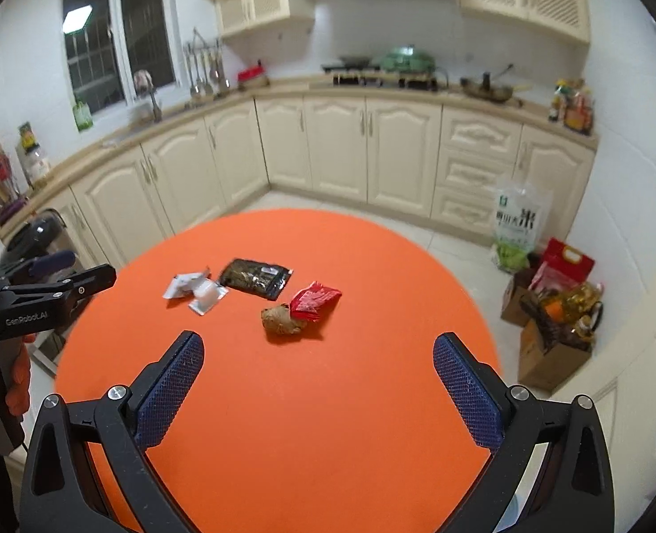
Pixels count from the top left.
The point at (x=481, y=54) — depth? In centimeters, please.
Around 115.0 cm.
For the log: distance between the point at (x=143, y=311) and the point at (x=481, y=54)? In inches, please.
Best guess: 80.8 in.
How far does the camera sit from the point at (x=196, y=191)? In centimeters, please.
152.0 cm.
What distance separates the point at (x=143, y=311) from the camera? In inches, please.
I'd say 12.5 in.
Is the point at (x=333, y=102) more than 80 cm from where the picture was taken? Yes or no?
yes
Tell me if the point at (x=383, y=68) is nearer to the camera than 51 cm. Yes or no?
no
